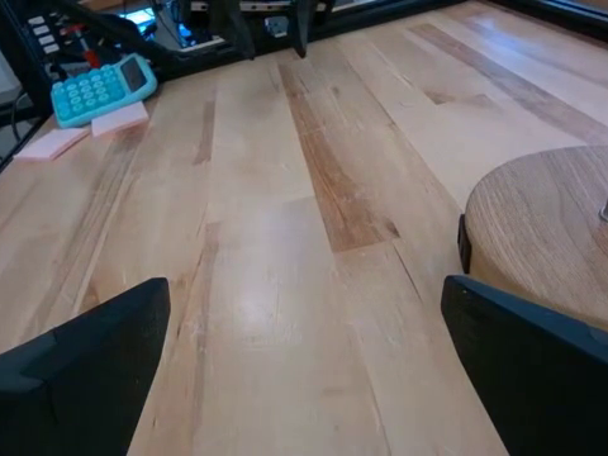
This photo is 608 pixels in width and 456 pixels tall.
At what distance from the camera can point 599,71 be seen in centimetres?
41.2

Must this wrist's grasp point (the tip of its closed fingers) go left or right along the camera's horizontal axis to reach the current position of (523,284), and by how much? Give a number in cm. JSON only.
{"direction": "right", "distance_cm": 9.5}

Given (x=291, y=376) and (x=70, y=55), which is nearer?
(x=291, y=376)

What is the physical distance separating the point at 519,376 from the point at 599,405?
0.056 feet

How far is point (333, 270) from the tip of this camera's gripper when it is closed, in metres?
0.165

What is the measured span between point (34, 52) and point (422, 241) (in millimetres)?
702

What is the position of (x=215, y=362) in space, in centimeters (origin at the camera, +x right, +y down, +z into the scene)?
(-5.1, 7.8, 23.4)

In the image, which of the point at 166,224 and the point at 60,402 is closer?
the point at 60,402

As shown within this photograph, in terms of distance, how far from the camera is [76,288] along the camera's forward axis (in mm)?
309

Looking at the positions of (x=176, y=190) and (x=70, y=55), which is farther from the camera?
(x=70, y=55)

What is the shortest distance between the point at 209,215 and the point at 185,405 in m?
0.171

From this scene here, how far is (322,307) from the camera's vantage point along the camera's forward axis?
25.2cm

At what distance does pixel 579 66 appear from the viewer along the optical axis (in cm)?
42.8

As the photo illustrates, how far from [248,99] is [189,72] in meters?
0.216

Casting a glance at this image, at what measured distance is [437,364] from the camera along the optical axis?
8.28 inches

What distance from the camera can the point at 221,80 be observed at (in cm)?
63.8

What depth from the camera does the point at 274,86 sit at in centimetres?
56.2

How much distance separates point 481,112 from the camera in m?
0.393

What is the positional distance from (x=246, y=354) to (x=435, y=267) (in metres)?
0.126

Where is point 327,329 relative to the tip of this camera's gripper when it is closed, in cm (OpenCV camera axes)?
(0.9, 4.1, 12.9)

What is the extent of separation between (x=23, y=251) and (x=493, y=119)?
0.447 metres

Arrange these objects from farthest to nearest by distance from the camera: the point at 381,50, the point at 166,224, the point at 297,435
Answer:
the point at 381,50 → the point at 166,224 → the point at 297,435

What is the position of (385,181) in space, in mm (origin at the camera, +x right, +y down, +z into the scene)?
(66, -37, 337)

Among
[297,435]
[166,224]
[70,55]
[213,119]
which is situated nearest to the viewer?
[297,435]

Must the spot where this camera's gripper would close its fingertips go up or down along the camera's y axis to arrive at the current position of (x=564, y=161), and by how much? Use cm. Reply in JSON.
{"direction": "up", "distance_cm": 5.8}

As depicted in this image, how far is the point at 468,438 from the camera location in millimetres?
182

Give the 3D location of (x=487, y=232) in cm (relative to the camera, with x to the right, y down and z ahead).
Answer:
(9.7, 0.2, 22.3)
